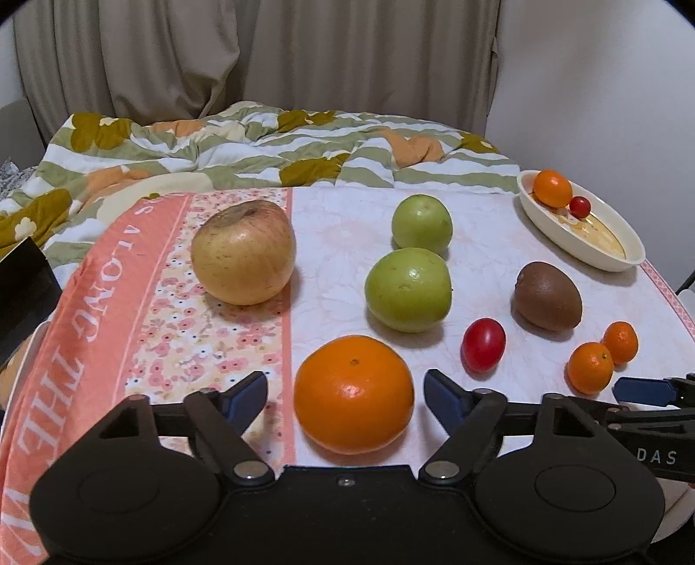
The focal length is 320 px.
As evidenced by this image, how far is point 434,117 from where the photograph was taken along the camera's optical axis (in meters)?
1.346

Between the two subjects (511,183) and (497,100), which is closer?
(511,183)

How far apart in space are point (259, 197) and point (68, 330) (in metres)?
0.224

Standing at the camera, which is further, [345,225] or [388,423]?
[345,225]

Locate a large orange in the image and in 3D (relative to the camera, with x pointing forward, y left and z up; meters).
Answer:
(354, 393), at (0.124, -0.003, -0.036)

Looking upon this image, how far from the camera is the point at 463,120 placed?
1.317m

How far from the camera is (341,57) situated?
3.528ft

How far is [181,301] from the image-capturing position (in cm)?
21.5

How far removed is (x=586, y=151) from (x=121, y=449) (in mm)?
1180

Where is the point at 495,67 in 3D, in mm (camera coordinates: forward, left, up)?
(1010, -635, 1011)

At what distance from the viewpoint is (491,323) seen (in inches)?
7.43

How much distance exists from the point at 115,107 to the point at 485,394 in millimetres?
1525

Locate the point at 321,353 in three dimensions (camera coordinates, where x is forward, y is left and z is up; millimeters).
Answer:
(140, 11, -22)

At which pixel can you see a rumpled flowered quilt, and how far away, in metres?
(261, 148), 0.825 metres

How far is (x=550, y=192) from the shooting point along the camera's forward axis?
33.9 centimetres

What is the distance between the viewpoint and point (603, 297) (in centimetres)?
25.5

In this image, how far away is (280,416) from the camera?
16.7 cm

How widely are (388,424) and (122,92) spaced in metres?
1.467

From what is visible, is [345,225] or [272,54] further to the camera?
[272,54]
